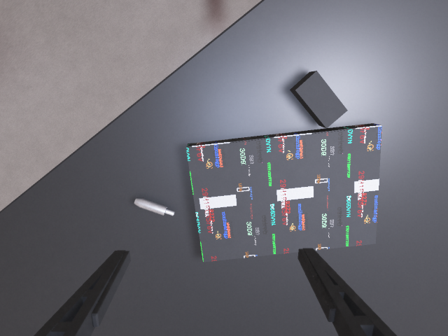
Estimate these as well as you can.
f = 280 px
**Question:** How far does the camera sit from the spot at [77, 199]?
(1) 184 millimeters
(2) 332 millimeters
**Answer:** 2

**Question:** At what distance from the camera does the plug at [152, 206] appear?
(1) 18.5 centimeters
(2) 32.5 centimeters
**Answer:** 2

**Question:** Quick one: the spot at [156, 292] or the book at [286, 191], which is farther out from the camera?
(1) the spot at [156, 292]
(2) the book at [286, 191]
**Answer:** 1

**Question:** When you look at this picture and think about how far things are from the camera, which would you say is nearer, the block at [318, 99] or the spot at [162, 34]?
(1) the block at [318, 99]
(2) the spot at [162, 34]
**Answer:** 1

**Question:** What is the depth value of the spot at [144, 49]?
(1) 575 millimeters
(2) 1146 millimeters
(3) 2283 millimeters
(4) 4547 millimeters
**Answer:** 2

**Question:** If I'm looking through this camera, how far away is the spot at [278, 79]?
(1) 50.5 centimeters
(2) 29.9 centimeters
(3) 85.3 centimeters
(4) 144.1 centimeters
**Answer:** 2

